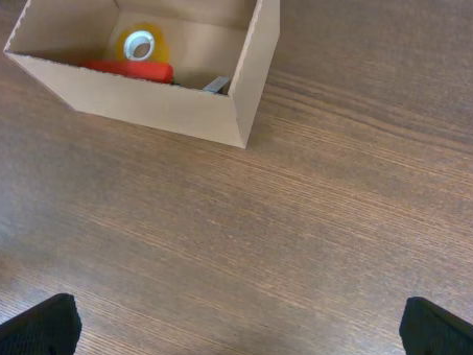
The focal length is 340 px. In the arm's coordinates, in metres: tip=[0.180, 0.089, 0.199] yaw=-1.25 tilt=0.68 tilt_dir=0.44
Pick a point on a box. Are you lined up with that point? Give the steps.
Box: pixel (219, 31)
Spot straight below the gripper: (265, 285)
Gap right in the image ≈ -0.048 m
Gap up in the image ≈ 0.262 m
Image right, in the arm's axes = (cos(yaw), sin(yaw)) = (cos(-1.25), sin(-1.25)) = (0.315, -0.949)
Image up, in the arm's axes = (-sin(yaw), cos(yaw)) = (0.949, 0.315)
Move = gap right * image right + gap up * image up = -0.048 * (0.315, -0.949) + 0.262 * (0.949, 0.315) = (0.234, 0.128) m
New position = tip + move = (0.180, 0.089) + (0.234, 0.128) = (0.414, 0.217) m
Length of the move = sqrt(0.234^2 + 0.128^2) = 0.267 m
Lined up (within 0.02 m)? 0.267 >= 0.02, so no
